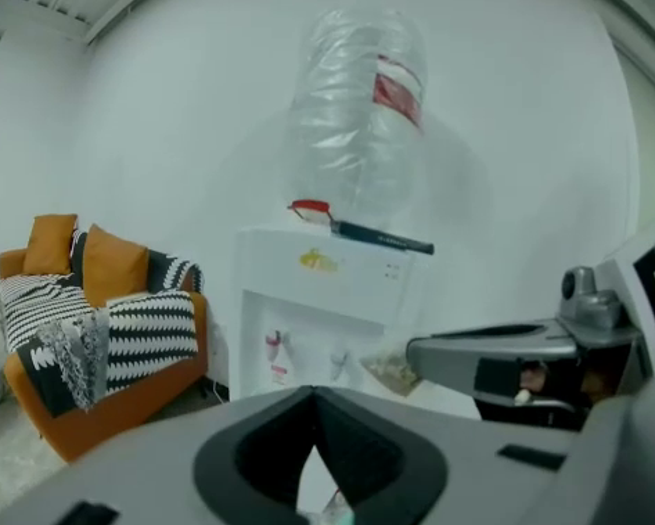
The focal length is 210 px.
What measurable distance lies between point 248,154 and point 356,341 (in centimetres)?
65.9

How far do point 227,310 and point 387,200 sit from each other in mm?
665

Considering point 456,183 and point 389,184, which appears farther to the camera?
point 456,183

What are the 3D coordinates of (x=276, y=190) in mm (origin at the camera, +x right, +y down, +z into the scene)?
(-157, -225, 629)

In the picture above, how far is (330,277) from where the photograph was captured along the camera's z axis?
0.949ft

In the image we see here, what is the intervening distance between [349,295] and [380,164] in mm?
209

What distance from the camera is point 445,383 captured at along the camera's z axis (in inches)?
3.99

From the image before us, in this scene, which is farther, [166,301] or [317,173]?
[166,301]

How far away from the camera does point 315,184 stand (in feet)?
1.094

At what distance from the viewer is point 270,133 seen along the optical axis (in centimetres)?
61.7

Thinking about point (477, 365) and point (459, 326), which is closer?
point (477, 365)

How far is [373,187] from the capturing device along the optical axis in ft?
1.067

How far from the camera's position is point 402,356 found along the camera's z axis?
14.8cm

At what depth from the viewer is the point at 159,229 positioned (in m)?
0.759

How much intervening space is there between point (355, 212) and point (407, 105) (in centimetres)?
20.5

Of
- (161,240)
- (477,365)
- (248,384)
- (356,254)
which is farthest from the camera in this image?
(161,240)

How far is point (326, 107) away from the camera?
299 millimetres

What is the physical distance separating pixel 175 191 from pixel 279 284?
75.7 cm

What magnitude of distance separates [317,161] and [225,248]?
0.518 metres

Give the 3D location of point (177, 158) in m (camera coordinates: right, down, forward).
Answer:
(-0.598, -0.439, 0.706)

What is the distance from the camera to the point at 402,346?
0.149 metres

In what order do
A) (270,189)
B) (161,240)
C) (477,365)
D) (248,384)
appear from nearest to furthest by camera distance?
(477,365)
(248,384)
(270,189)
(161,240)

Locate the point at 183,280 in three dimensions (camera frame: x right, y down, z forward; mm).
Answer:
(-531, 57, 677)
